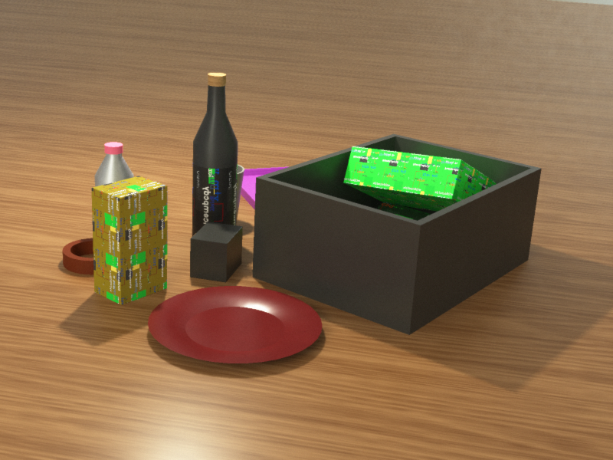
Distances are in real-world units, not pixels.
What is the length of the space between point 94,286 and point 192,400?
354mm

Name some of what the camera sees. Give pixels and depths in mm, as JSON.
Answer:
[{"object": "bottle", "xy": [214, 162], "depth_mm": 1567}]

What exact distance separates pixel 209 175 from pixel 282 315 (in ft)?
1.03

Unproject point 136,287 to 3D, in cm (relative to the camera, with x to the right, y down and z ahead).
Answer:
(-25.7, 8.7, 142.0)

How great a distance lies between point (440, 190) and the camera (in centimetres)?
152.6

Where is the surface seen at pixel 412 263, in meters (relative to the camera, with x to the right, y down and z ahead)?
(0.150, 0.047, 1.329)

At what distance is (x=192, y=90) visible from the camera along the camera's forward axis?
9.218 feet

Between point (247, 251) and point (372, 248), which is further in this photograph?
point (247, 251)

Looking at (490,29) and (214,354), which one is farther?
(490,29)

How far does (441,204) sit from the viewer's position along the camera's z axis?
5.237 ft

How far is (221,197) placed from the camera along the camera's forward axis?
1.59m

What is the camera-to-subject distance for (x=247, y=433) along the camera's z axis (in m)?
1.10

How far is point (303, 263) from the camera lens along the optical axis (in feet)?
4.77

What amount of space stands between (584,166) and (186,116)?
40.66 inches

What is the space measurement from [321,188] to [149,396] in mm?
561

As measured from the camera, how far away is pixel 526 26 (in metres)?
4.53

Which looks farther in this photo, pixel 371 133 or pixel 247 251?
pixel 371 133

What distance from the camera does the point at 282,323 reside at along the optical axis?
4.492 feet
